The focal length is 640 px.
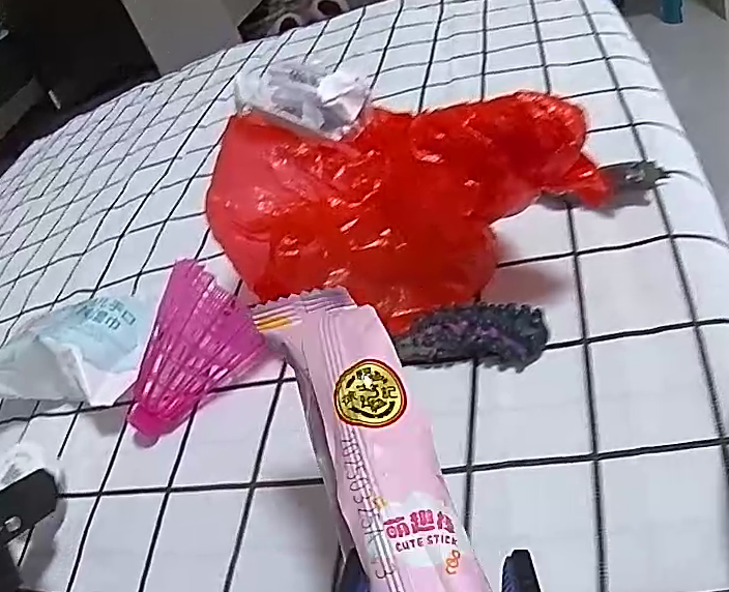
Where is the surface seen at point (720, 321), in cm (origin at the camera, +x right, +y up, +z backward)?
(11.8, -0.4, -19.0)

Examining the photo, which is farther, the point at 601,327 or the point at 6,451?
the point at 6,451

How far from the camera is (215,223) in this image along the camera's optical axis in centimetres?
22.7

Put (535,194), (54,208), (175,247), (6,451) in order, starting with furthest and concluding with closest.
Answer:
1. (54,208)
2. (175,247)
3. (6,451)
4. (535,194)

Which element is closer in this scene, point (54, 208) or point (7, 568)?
point (7, 568)

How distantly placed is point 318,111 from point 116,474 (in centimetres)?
16.4

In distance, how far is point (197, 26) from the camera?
2.046m

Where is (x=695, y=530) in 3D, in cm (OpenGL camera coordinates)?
(8.8, -6.0, -14.5)

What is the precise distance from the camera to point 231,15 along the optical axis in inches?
80.68

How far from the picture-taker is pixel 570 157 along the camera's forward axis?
18.6cm

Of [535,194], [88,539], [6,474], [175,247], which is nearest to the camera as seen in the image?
[535,194]

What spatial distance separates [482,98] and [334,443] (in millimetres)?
294

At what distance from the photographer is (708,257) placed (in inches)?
8.42

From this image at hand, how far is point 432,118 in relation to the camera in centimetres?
20.7

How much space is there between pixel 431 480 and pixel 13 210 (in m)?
0.603

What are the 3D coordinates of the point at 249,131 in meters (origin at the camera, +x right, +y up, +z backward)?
(-0.042, 0.061, -0.226)

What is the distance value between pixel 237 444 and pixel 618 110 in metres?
0.251

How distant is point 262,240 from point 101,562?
0.442 feet

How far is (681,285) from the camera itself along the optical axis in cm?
20.8

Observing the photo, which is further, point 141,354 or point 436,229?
point 141,354

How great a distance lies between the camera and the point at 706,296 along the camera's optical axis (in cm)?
20.0

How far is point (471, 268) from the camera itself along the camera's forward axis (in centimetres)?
23.2

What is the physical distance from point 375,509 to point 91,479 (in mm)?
188
